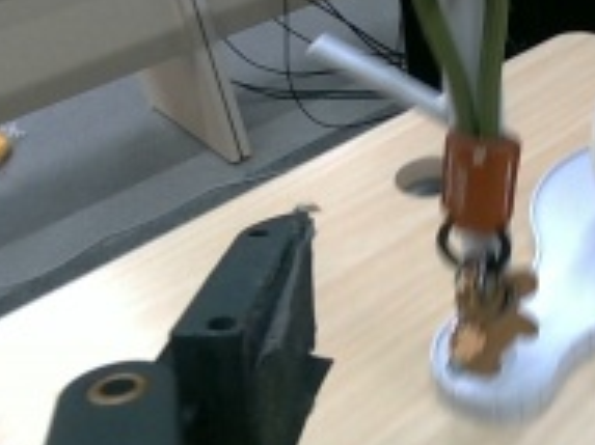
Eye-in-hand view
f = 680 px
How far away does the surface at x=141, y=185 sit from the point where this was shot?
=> 1814 millimetres
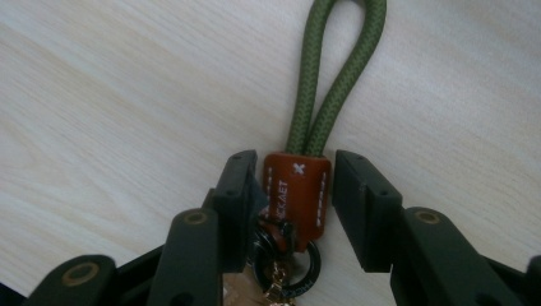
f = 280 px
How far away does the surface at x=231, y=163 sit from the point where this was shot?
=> 90 millimetres
